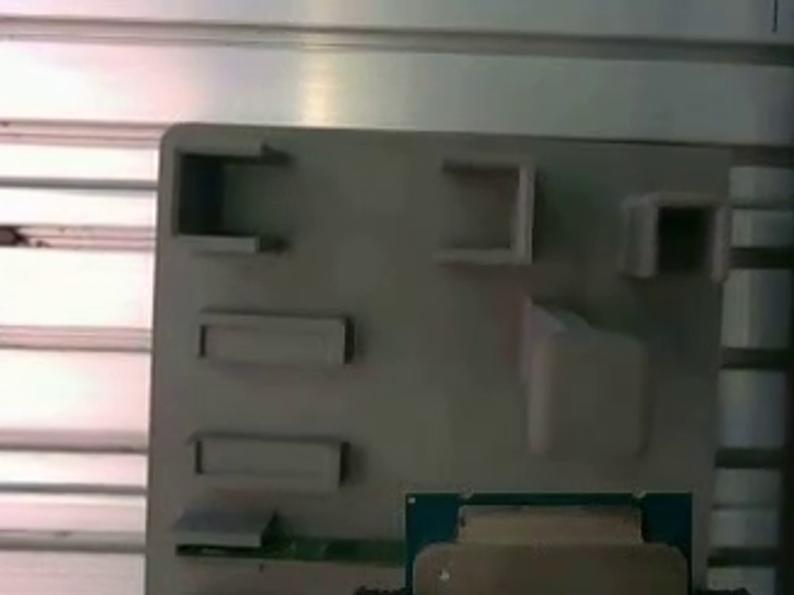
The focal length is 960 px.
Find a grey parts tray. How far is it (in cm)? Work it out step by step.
Location: (399, 314)
Edges: (153, 393), (714, 414)
Size in pixels = sqrt((714 - 153)^2 + (414 - 393)^2) = 561 px
Physical size ≈ 21.5 cm
Depth = focal length * physical size / size in pixels = 960 * 21.5 / 561 = 36.8 cm
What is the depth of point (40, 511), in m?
0.37
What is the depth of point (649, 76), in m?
0.37
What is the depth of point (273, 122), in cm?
36.9
